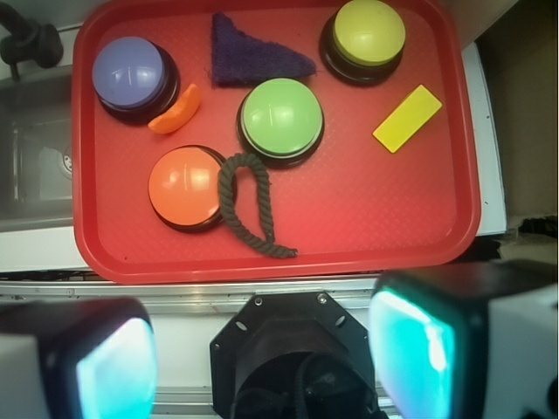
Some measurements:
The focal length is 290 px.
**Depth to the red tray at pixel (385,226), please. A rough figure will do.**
About 0.29 m.

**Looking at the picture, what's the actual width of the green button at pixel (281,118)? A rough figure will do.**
About 0.08 m.

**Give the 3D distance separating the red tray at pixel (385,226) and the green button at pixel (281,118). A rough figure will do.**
About 0.15 m.

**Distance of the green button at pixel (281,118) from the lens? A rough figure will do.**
About 0.26 m.

